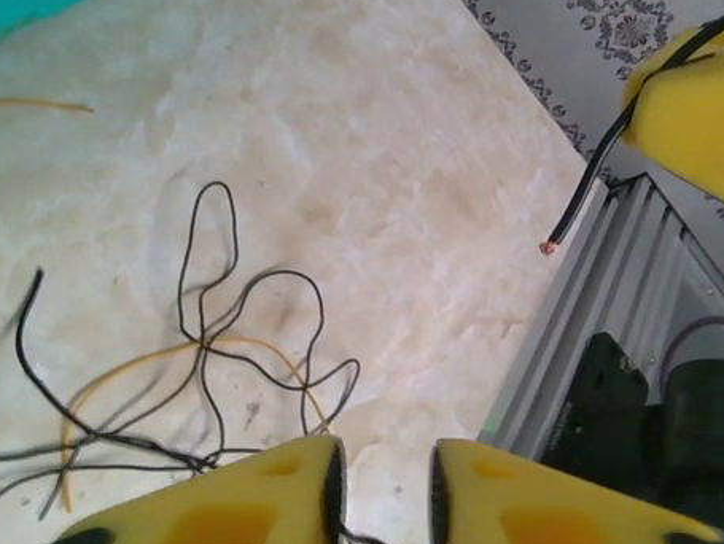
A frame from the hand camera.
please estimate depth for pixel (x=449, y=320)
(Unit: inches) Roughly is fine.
around 17 inches

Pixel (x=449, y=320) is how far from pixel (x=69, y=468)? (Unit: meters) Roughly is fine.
around 0.24 meters

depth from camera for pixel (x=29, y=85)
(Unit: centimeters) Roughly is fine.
around 30 centimeters

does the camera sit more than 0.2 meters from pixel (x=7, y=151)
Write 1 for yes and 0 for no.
1

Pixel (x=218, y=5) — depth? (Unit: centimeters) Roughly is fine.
around 38 centimeters

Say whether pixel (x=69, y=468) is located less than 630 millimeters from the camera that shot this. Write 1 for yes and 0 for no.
1

